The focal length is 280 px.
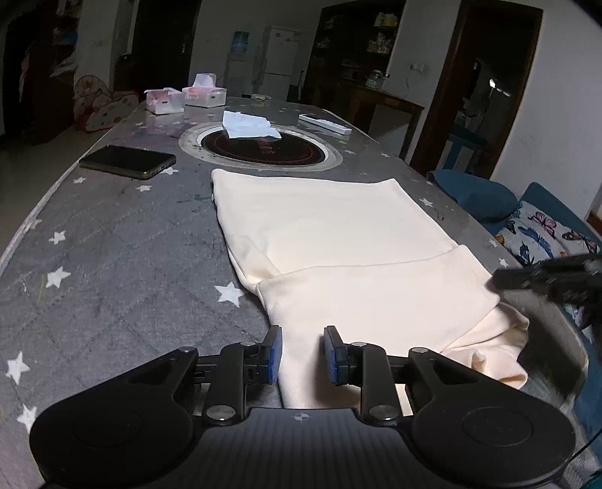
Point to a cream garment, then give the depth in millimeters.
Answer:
(339, 233), 288 millimeters

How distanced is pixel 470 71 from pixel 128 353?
3024 mm

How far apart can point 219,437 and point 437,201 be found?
51.2cm

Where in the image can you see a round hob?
(263,151)

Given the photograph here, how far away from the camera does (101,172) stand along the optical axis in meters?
0.32

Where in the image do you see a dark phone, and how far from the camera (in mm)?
[128, 162], 327 mm

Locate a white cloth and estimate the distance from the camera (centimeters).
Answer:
[248, 126], 56.9 centimeters

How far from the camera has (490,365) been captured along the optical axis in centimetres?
17.6

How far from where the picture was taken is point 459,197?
3.699 feet

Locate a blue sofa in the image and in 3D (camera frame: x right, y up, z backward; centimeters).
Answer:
[538,195], at (143.5, 41.9, -121.4)

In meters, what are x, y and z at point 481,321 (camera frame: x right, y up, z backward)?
(0.160, -0.051, -0.210)

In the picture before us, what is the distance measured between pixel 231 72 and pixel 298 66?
1138mm

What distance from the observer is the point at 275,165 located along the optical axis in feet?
1.38

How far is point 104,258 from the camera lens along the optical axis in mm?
200

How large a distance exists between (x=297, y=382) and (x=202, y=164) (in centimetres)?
34.7

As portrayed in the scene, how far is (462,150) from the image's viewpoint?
2727 mm

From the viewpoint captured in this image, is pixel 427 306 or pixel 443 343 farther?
pixel 427 306

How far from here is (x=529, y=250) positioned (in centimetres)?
105.9

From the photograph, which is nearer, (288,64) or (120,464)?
(120,464)

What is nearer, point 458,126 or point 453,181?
point 453,181

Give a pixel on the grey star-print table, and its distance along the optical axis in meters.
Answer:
(113, 263), 0.198 meters

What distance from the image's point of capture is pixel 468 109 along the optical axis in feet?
9.24

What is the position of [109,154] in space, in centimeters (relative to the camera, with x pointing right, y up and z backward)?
(-30.8, 17.5, -34.1)
